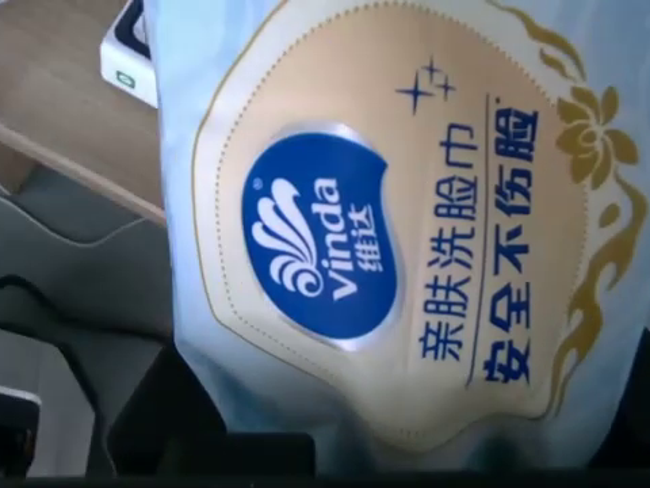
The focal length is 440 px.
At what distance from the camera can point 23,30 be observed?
17.06 inches

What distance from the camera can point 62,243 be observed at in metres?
1.075

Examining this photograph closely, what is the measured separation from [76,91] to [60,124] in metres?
0.037

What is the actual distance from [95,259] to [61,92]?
74.2 centimetres

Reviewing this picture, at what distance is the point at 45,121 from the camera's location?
429 mm

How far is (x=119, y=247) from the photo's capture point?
1.110 meters

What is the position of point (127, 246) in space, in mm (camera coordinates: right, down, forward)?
(-482, 4, 1117)

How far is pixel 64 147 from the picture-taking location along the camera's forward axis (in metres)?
0.431

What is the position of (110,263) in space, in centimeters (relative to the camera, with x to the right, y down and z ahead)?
(-51.8, 4.7, 110.3)

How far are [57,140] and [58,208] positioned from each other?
0.746 meters

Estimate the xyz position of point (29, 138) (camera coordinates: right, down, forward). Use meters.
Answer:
(-0.273, -0.097, 0.422)

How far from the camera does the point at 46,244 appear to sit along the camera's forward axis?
106.6cm

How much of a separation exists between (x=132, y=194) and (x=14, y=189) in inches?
31.31

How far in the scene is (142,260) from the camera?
1121mm

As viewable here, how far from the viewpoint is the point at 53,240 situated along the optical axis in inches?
42.09

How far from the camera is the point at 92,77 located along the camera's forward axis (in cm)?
44.8

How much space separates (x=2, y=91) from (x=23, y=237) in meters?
0.755
